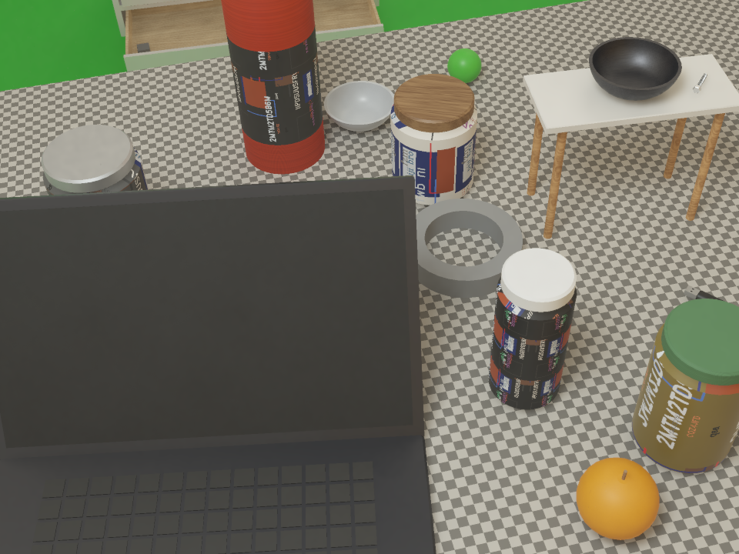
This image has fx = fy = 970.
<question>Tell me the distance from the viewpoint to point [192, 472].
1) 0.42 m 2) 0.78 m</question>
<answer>2</answer>
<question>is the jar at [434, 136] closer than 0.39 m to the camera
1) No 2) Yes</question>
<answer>1</answer>
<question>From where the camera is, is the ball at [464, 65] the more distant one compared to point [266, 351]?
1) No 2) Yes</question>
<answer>2</answer>
